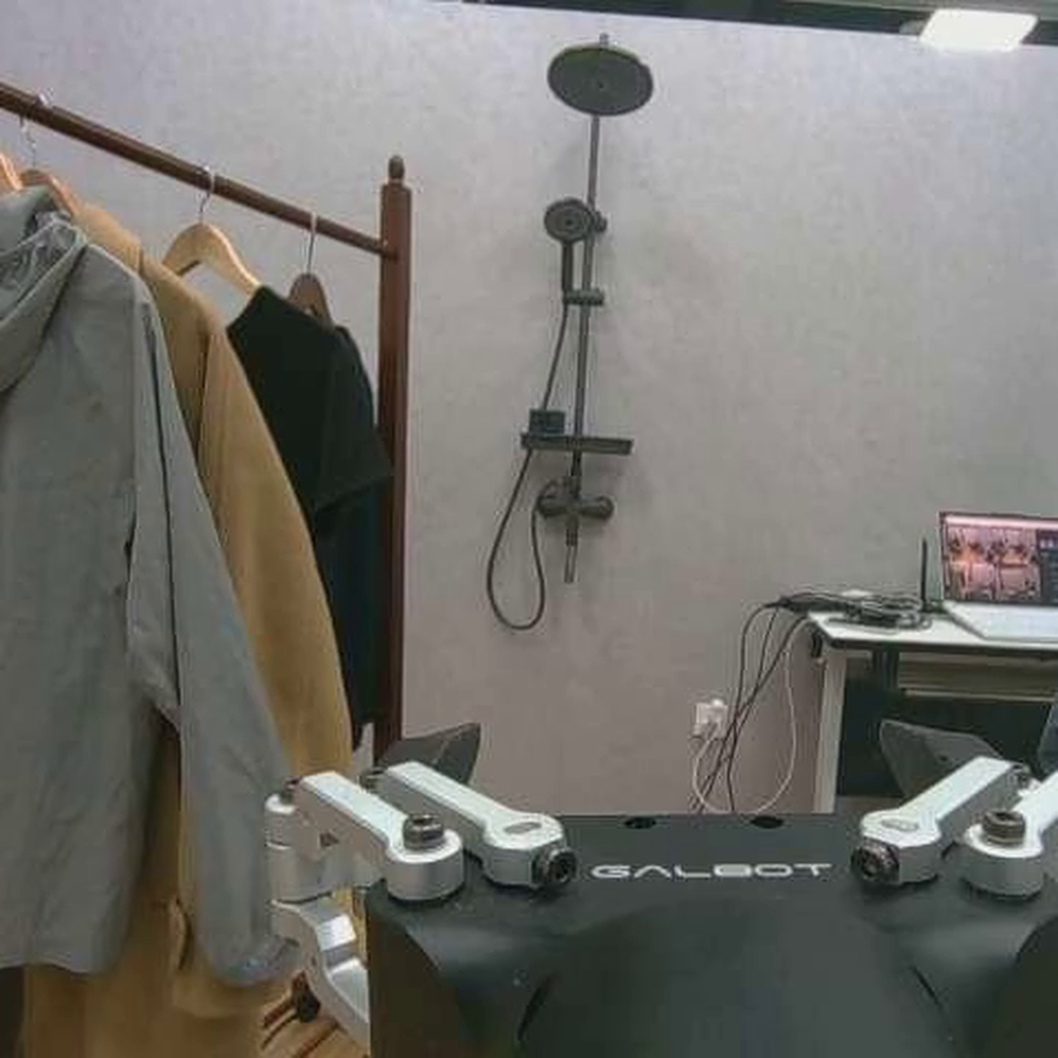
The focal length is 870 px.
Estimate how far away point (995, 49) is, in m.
2.01
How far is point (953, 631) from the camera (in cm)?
193.3
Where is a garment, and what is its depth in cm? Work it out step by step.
Position in the image: (89, 622)
Edge pixels: (85, 238), (120, 947)
Size in the image = sqrt((120 - 85)^2 + (947 - 238)^2) = 710 px
Physical size: about 63.5 cm
Depth = focal length * physical size / size in the image = 870 * 63.5 / 710 = 77.8 cm
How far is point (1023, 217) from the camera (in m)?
2.25
